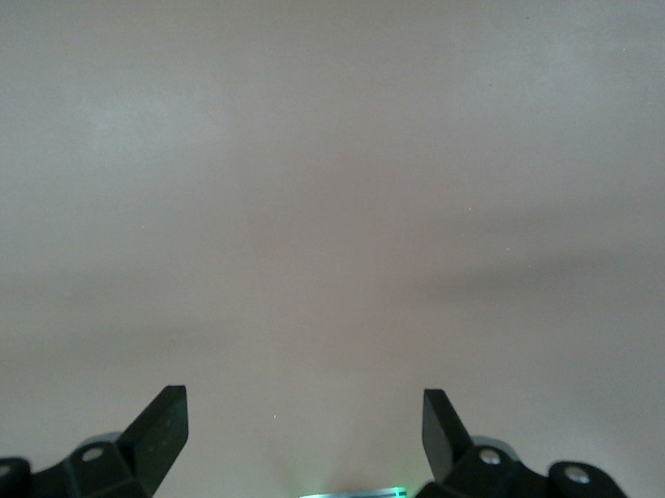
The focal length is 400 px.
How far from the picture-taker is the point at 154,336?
0.584m

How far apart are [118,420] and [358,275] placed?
436mm

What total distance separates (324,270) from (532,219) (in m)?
0.290

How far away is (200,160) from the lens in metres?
0.528

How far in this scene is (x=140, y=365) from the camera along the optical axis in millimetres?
595

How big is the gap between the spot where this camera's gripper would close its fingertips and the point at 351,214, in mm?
394

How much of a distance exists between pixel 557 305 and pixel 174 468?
0.635 meters

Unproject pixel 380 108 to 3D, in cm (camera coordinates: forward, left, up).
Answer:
(51.1, -5.8, 18.1)

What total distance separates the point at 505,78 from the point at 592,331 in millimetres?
376

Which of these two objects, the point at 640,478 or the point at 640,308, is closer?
the point at 640,308

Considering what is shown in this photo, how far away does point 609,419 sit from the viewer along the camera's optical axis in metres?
0.606

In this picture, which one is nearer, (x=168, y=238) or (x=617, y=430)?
(x=168, y=238)

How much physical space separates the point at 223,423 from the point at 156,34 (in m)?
0.550

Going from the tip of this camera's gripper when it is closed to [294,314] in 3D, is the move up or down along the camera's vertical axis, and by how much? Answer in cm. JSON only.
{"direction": "down", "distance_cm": 3.2}

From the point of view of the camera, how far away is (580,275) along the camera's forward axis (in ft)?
1.824

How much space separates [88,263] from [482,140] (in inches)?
22.11

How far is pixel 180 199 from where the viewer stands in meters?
0.540

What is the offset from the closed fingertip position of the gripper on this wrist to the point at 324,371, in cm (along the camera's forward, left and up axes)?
(42.9, 0.5, -11.9)

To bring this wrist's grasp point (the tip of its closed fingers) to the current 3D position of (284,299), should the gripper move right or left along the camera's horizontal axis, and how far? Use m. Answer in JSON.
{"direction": "left", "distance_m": 0.061}

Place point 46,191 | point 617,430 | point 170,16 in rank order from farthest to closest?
point 617,430 → point 46,191 → point 170,16

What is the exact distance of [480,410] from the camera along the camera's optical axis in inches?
23.78

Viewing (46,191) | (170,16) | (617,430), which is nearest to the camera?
(170,16)

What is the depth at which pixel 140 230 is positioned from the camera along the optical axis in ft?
1.803

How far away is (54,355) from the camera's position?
0.592 m

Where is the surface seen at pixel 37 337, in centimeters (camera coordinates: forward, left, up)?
(58.6, 43.8, -12.8)

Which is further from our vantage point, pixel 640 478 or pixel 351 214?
pixel 640 478

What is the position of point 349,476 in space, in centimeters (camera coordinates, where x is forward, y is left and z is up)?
(63.4, -2.3, -35.9)
